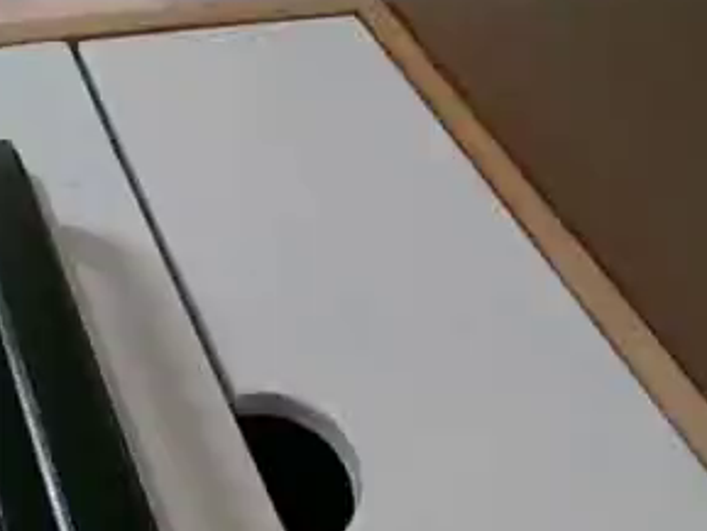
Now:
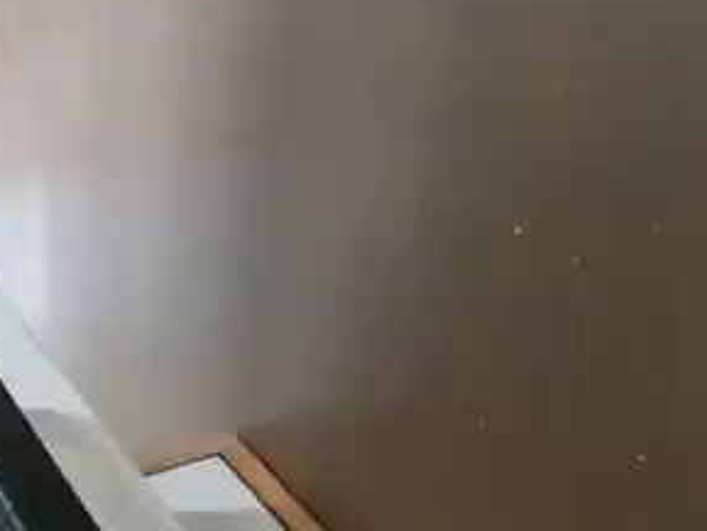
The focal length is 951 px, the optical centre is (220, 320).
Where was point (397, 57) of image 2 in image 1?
out of view
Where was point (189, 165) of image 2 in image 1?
out of view
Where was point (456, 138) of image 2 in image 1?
out of view
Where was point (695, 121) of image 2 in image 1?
out of view
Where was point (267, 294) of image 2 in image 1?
out of view
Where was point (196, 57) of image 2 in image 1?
out of view
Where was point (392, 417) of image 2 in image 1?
out of view
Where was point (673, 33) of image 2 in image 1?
out of view
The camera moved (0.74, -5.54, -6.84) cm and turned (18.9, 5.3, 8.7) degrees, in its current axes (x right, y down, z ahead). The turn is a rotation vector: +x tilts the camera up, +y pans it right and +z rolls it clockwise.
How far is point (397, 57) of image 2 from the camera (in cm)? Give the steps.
In image 1: out of view, so can't triangulate
Depth ≈ 28.5 cm
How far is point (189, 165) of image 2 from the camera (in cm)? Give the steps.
In image 1: out of view, so can't triangulate
Depth ≈ 41.5 cm
